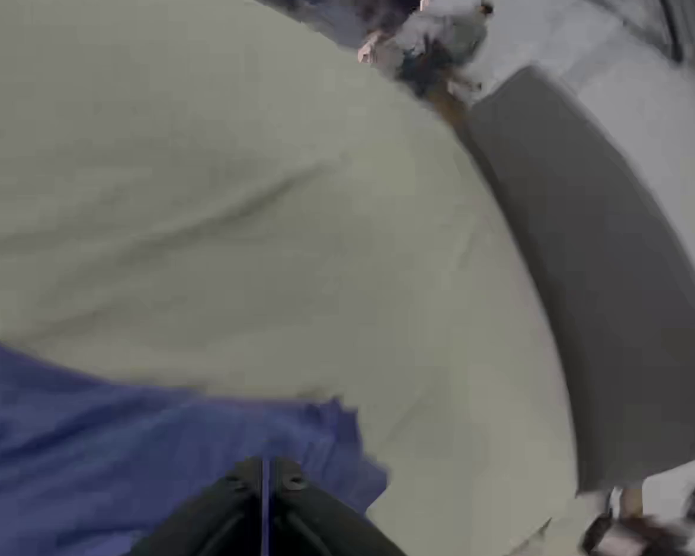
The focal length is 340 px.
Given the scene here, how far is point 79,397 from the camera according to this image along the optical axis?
0.148m

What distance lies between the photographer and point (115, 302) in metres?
0.195

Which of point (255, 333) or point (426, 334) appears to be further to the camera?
point (426, 334)

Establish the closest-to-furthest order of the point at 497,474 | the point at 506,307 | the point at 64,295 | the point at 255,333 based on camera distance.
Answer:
1. the point at 64,295
2. the point at 255,333
3. the point at 497,474
4. the point at 506,307

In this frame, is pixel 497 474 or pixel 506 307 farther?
pixel 506 307

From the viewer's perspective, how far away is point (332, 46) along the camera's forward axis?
2.831 ft

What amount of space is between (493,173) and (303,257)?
1143 millimetres

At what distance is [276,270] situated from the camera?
299 mm

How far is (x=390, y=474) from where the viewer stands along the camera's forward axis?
263 mm

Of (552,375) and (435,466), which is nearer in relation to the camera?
(435,466)

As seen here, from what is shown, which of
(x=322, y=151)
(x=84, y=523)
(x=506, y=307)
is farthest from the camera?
(x=506, y=307)

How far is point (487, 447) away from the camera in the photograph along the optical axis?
14.48 inches

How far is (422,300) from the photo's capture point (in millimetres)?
418

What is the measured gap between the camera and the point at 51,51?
26.2cm

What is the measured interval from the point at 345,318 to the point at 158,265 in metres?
0.175

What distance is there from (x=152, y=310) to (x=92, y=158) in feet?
0.546

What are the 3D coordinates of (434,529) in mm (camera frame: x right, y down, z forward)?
(100, 236, 265)

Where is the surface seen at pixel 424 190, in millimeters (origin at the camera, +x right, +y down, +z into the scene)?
(143, -158, 601)

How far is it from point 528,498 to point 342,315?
1.318ft

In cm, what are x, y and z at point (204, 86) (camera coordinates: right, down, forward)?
(-17.9, -27.0, 39.1)

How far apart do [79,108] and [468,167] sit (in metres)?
0.907

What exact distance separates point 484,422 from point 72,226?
482 mm

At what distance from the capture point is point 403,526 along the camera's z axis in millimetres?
247
